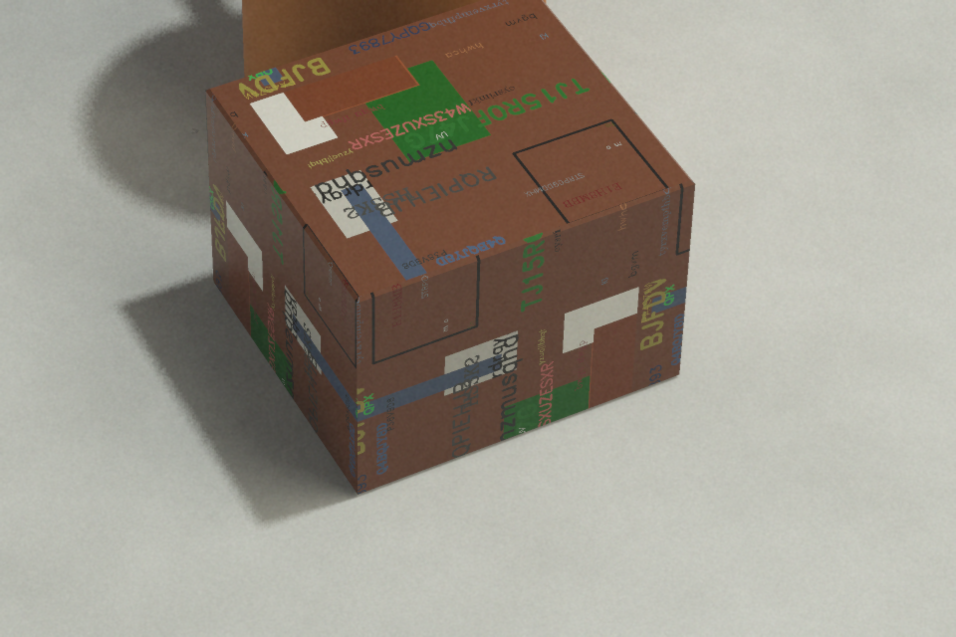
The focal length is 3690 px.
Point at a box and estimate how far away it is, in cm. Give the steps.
Location: (447, 235)
Opposite edges: (380, 33), (527, 430)
Span in the image = √((527 - 380)² + (430 - 33)²) = 423 px
Physical span ≈ 9.5 cm
Distance = focal length × physical span / span in the image = 3690 × 9.5 / 423 = 82.9 cm
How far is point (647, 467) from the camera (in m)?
0.822
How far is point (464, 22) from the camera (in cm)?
83.5
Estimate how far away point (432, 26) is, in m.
0.834
